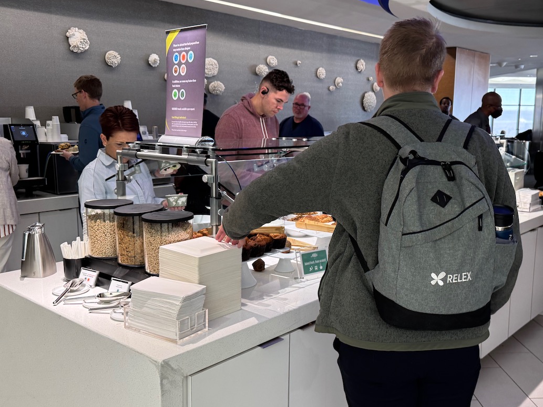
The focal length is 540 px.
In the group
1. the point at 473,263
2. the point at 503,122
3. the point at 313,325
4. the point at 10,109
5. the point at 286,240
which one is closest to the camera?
the point at 473,263

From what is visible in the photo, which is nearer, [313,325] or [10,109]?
[313,325]

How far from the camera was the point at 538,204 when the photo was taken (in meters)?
4.03

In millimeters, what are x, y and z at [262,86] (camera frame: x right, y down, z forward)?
(-58, -810, 3769)

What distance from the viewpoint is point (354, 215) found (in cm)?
141

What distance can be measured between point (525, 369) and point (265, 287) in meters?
2.23

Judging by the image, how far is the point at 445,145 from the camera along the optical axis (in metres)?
1.33

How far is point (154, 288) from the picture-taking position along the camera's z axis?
1650 millimetres

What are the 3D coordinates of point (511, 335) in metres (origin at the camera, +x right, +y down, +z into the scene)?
(1.76, 0.97, 3.83)

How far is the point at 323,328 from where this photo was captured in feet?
5.01

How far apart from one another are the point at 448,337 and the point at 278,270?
95 cm

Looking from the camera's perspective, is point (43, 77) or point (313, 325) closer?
point (313, 325)

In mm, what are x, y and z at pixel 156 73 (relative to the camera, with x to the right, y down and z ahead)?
(-1341, -1529, 6485)

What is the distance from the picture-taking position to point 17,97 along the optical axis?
5.35m

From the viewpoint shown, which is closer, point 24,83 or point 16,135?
point 16,135

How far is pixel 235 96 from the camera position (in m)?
7.37

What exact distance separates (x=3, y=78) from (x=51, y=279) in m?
3.73

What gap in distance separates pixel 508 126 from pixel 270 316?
2188 centimetres

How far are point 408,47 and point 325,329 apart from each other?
81 centimetres

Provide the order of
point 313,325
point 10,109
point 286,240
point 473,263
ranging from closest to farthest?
1. point 473,263
2. point 313,325
3. point 286,240
4. point 10,109

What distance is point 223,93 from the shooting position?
23.6 feet

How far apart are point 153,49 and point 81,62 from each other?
0.92 m

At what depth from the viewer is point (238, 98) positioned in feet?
24.2
